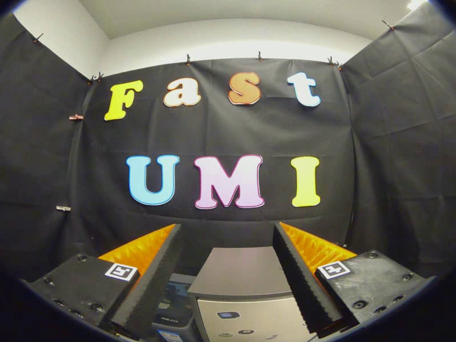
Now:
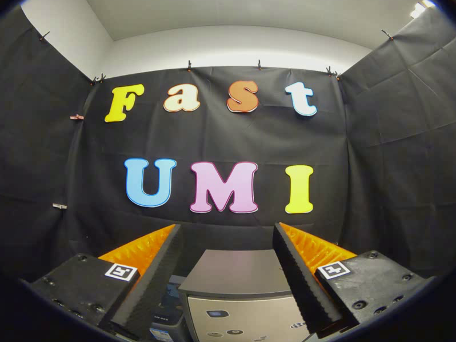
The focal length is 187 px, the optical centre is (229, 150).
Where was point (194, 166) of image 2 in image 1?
[198, 162]
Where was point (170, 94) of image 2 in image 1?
[170, 89]
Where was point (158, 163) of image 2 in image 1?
[160, 160]
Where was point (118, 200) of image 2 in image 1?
[121, 199]
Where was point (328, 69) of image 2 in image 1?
[329, 59]
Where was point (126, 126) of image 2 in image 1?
[126, 124]
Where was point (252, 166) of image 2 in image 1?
[257, 159]
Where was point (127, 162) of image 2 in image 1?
[129, 160]
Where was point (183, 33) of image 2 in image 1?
[180, 28]
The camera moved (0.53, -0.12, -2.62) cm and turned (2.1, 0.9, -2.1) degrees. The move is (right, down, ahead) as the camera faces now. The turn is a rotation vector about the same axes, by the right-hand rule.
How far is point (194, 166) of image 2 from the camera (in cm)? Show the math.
In image 1: (198, 162)
Lens distortion: small
Corrected for the turn = (198, 162) rotated by (-2.1, -0.9, 2.1) degrees = (194, 168)
Parallax in y = 168 − 166 = 2 px, too small to triangulate
Depth ≈ 99.0 cm
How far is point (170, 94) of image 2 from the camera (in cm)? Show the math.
In image 1: (170, 89)
Lens distortion: too large to triangulate
Depth ≈ 115.6 cm
